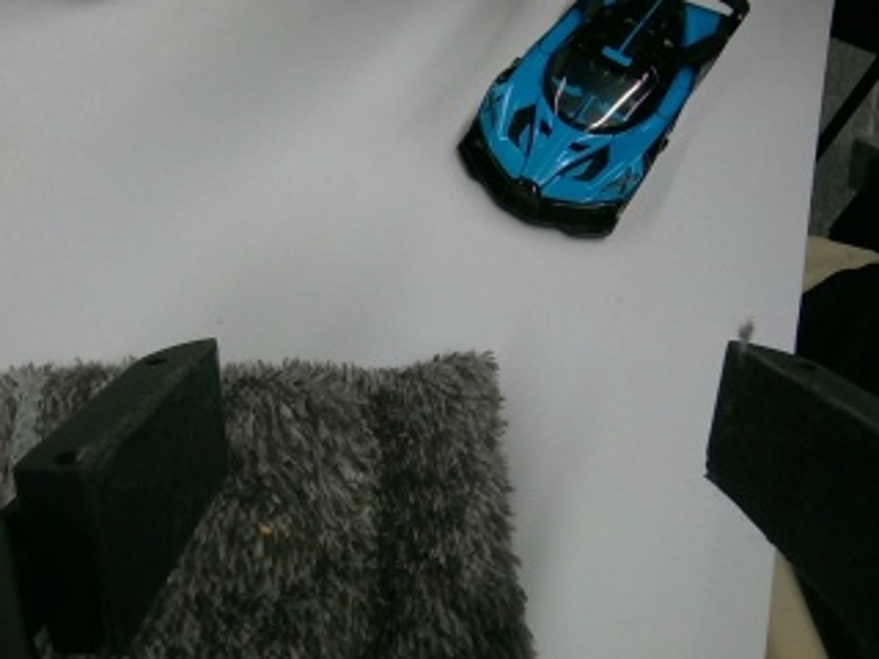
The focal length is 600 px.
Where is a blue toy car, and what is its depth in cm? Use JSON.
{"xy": [561, 144], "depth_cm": 21.6}
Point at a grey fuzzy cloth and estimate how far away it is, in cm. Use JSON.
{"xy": [347, 561], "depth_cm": 13.6}
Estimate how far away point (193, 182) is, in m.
0.209
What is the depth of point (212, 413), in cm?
9.1
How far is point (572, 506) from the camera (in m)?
0.176
